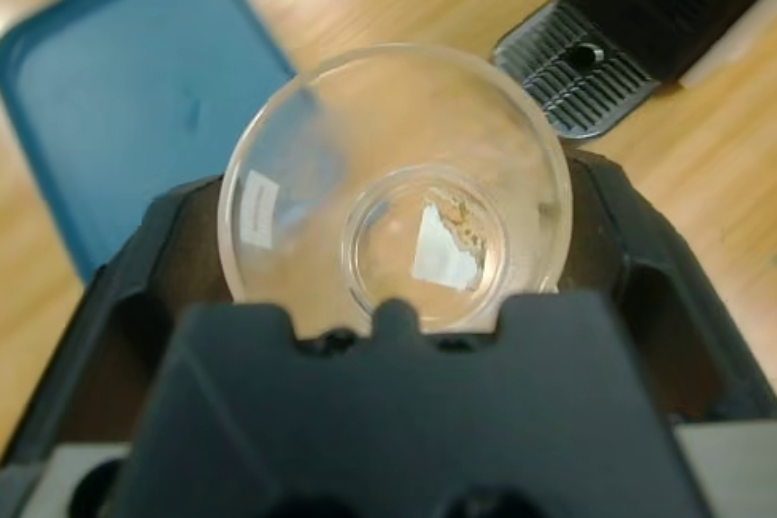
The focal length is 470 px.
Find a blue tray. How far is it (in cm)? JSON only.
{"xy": [132, 83], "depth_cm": 31.5}
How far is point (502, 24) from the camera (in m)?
0.32
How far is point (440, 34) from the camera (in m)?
0.32
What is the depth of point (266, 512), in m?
0.04
